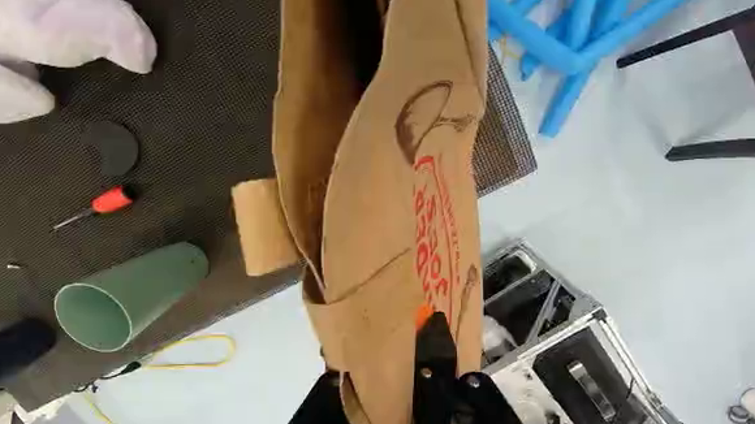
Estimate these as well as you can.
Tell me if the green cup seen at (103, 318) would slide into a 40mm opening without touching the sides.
no
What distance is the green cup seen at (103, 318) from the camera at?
roughly 379mm
